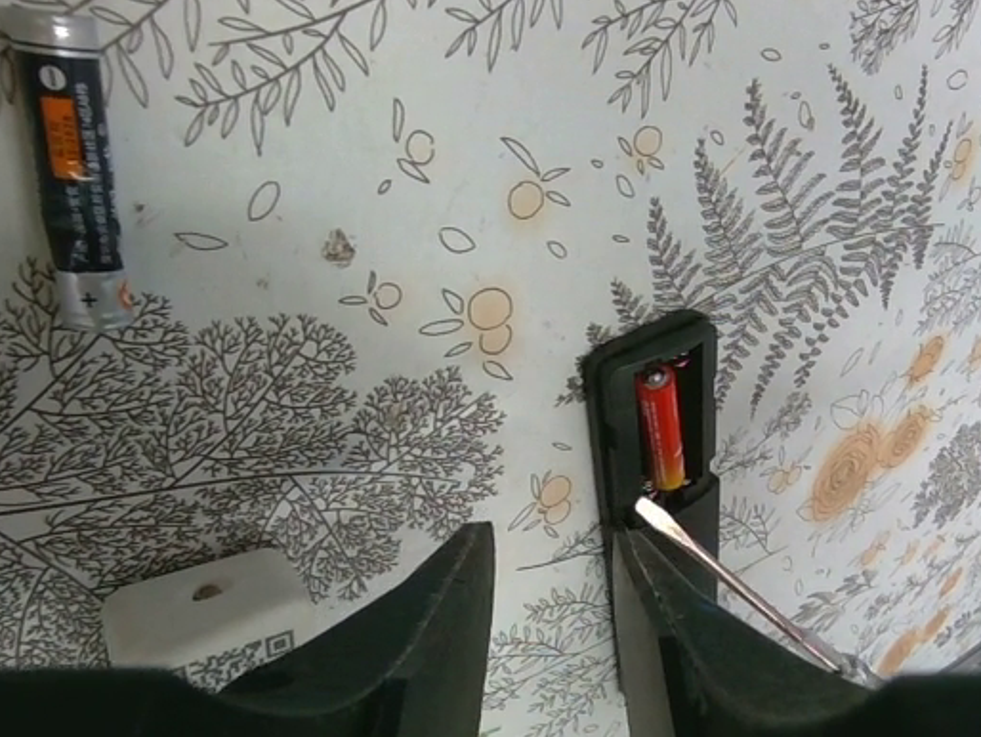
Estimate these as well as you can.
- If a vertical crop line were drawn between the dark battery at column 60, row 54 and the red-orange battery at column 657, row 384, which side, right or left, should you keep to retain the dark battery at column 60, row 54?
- Left
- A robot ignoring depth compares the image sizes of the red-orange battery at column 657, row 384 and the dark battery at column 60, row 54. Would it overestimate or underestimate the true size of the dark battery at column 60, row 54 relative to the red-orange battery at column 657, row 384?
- Overestimate
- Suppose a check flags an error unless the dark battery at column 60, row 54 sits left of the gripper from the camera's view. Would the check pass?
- Yes
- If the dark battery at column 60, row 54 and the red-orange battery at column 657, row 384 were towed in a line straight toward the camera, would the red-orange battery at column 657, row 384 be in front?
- No
